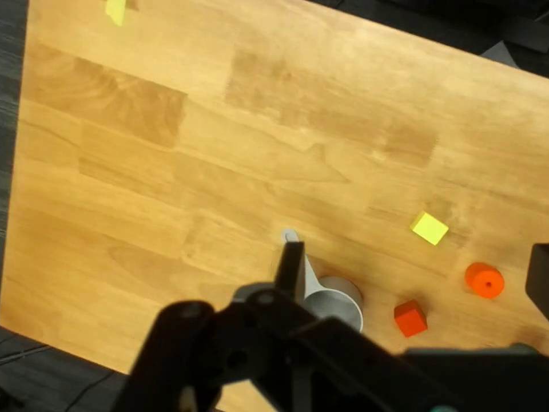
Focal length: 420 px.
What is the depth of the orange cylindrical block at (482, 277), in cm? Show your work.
Real span ~ 4.8 cm
Endpoints: (470, 265), (499, 293)
Span in pixels = sqrt((499 - 470)**2 + (293 - 265)**2) = 40 px
Depth = focal length * real span / span in pixels = 420 * 4.8 / 40 = 50.4 cm
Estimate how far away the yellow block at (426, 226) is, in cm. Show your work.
Real span ~ 3.9 cm
Endpoints: (415, 219), (442, 237)
Span in pixels = sqrt((442 - 415)**2 + (237 - 219)**2) = 32 px
Depth = focal length * real span / span in pixels = 420 * 3.9 / 32 = 51.2 cm
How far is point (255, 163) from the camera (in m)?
0.548
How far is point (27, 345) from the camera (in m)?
1.580
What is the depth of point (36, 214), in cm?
61.8
